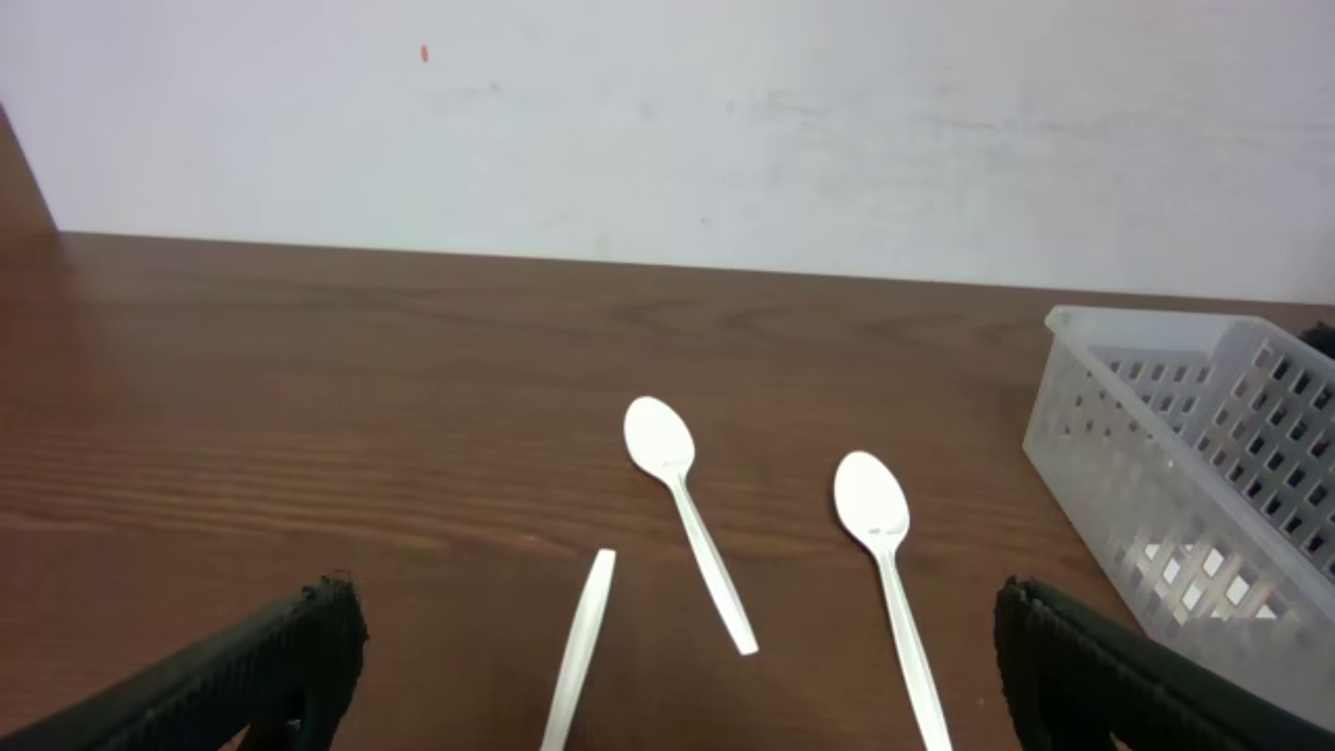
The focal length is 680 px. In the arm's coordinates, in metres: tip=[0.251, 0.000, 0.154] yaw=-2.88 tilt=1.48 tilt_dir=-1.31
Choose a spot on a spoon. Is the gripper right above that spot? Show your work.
Spoon: at (868, 497)
Spot straight below the gripper: below the image
Offset right in the image ≈ 0.114 m
Offset up in the image ≈ 0.206 m
Image right, in the arm's axes = (cos(yaw), sin(yaw)) = (cos(-2.88), sin(-2.88)) = (-0.966, -0.259)
Image up, in the arm's axes = (-sin(yaw), cos(yaw)) = (0.259, -0.966)
Move = offset right × image right + offset up × image up = 0.114 × (-0.966, -0.259) + 0.206 × (0.259, -0.966) = (-0.057, -0.229) m
Goal = tip + move = (0.251, 0.000) + (-0.057, -0.229) = (0.194, -0.229) m
Distance to move = √((-0.057)² + (-0.229)²) = 0.236 m
Lined up (within 0.02 m)? 0.236 ≥ 0.02, so no
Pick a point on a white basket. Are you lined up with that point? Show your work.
White basket: at (1190, 520)
Spot straight below the gripper: below the image
Offset right in the image ≈ 0.213 m
Offset up in the image ≈ 0.135 m
Image right, in the arm's axes = (cos(yaw), sin(yaw)) = (cos(-2.88), sin(-2.88)) = (-0.966, -0.259)
Image up, in the arm's axes = (-sin(yaw), cos(yaw)) = (0.259, -0.966)
Move = offset right × image right + offset up × image up = 0.213 × (-0.966, -0.259) + 0.135 × (0.259, -0.966) = (-0.171, -0.186) m
Goal = tip + move = (0.251, 0.000) + (-0.171, -0.186) = (0.080, -0.186) m
Distance to move = √((-0.171)² + (-0.186)²) = 0.253 m
Lined up (within 0.02 m)? 0.253 ≥ 0.02, so no
